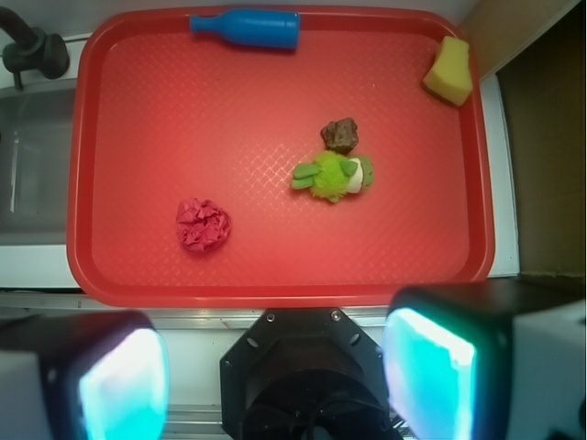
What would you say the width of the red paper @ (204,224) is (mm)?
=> Probably around 47 mm.
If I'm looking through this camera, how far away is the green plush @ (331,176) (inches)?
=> It's roughly 10.3 in from the lens.
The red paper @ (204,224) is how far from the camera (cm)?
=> 26.8 cm.
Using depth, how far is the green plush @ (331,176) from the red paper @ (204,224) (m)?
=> About 0.119 m, straight-line.
